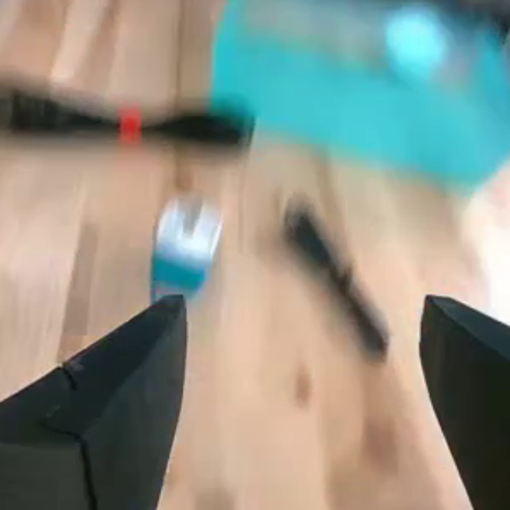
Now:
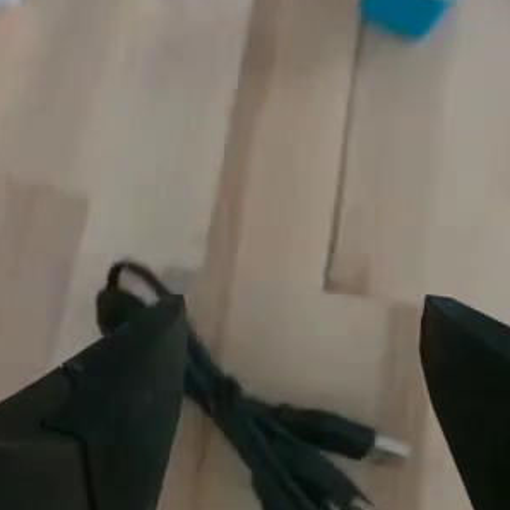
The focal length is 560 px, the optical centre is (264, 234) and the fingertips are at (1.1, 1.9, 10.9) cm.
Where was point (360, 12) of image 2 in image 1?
[150, 286]
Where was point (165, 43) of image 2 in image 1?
[0, 322]
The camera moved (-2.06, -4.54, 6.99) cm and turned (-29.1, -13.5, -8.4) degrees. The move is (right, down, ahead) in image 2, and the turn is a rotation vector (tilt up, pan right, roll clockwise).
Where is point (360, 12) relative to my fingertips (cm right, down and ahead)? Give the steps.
In image 1: (150, 286)
Lens distortion: small
Without the rotation = (150, 286) rotated by (29.1, 13.5, 8.4) degrees = (297, -20)
Disparity in x = 297 − 360 = -63 px
Pixels from centre = 297 − 264 = 33 px
Depth = (focal length × move right − pixels from centre × move ahead) / disparity = (560 × (-2.06) − 33 × 6.99) / (-63) = (-1153.6 − 230.67) / (-63) = -1384.27 / (-63) = 22.0 cm
Right of the camera = (x − centre x) × depth / focal length = (360 − 264) × 22.0 / 560 = 3.8 cm
Down from the camera = (y − centre y) × depth / focal length = (12 − 234) × 22.0 / 560 = -8.7 cm
From the fingertips = (right, down, depth) − fingertips = (3.8, -8.7, 22.0) − (1.1, 1.9, 10.9) = (2.7, -10.6, 11.1) cm
Would the fingertips close on that exact spot? no
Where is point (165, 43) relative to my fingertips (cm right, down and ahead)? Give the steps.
In image 1: (0, 322)
Lens distortion: small
Without the rotation = (0, 322) rotated by (29.1, 13.5, 8.4) degrees = (149, 2)
Disparity in y = 2 − 43 = -41 px
Pixels from centre = 2 − 234 = -232 px
Depth = (focal length × move down − pixels from centre × move ahead) / disparity = (560 × (-4.54) − (-232) × 6.99) / (-41) = (-2542.4 − (-1621.68)) / (-41) = -920.72 / (-41) = 22.5 cm
Right of the camera = (x − centre x) × depth / focal length = (165 − 264) × 22.5 / 560 = -4.0 cm
Down from the camera = (y − centre y) × depth / focal length = (43 − 234) × 22.5 / 560 = -7.7 cm
From the fingertips = (right, down, depth) − fingertips = (-4.0, -7.7, 22.5) − (1.1, 1.9, 10.9) = (-5.1, -9.6, 11.6) cm
Would the fingertips close on that exact spot? no
